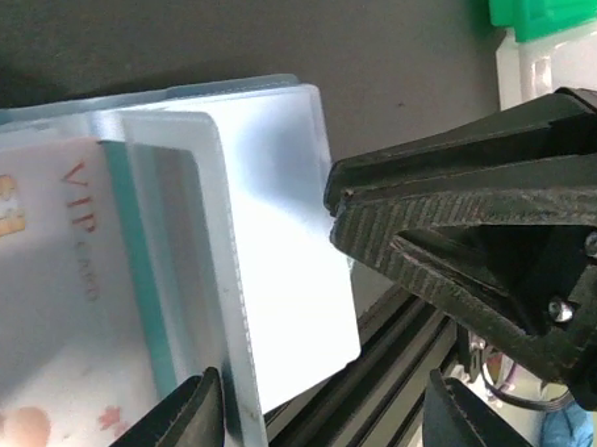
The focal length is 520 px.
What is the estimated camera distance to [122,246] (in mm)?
122

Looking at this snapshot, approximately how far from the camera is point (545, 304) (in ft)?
0.444

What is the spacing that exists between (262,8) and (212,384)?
13.4 centimetres

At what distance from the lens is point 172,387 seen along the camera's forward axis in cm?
13.3

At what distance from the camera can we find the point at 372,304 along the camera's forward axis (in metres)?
0.264

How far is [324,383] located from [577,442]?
657mm

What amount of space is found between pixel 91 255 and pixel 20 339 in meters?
0.022

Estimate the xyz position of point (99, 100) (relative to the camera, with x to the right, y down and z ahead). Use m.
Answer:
(-0.048, -0.029, 0.125)

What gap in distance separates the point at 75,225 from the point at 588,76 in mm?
570

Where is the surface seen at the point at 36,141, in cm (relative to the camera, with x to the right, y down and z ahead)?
(-5.2, -1.6, 10.4)

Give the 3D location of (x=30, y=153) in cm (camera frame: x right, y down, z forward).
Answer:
(-5.3, -1.4, 10.3)

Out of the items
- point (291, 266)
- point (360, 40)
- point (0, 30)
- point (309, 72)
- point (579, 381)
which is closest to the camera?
point (0, 30)

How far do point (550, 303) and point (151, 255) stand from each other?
102 millimetres

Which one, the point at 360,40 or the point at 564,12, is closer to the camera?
the point at 360,40

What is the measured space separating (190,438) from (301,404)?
161mm

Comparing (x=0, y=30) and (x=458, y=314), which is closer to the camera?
(x=0, y=30)

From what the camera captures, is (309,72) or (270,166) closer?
(270,166)

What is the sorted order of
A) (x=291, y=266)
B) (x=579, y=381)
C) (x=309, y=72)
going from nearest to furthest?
1. (x=579, y=381)
2. (x=291, y=266)
3. (x=309, y=72)

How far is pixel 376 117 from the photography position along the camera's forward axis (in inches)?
9.91

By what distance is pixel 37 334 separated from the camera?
106 millimetres

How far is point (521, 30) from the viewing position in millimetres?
385

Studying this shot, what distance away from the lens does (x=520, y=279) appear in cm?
14.7

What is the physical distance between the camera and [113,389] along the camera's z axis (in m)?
0.122
